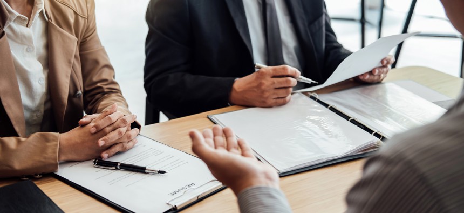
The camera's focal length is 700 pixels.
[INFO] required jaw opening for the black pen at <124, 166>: 1 centimeter
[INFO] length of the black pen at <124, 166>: 13 centimeters
